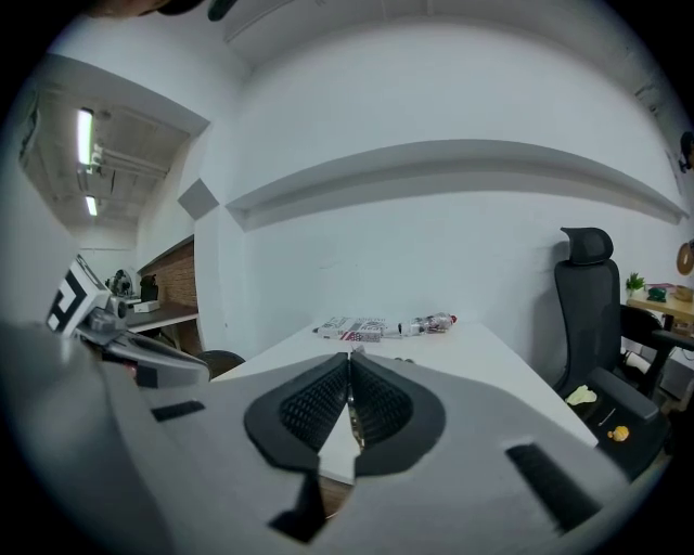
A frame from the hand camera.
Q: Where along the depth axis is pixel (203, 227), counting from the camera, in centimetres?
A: Close to 88.7 cm.
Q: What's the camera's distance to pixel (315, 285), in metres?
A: I'd estimate 0.828 m.
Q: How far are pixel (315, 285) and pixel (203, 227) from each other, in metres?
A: I get 0.915 m.
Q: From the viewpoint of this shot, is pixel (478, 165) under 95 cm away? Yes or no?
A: Yes.
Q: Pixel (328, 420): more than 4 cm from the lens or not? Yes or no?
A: Yes.
